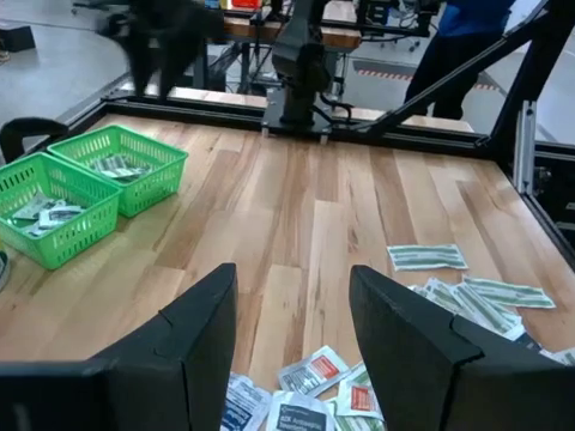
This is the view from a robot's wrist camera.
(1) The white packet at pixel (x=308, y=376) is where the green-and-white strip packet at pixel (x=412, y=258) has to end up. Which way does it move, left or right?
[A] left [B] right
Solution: [A] left
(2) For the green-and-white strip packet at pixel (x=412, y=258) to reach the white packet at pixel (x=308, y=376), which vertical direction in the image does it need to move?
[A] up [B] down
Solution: [B] down
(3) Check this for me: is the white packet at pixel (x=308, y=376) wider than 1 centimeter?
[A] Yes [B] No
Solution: [A] Yes
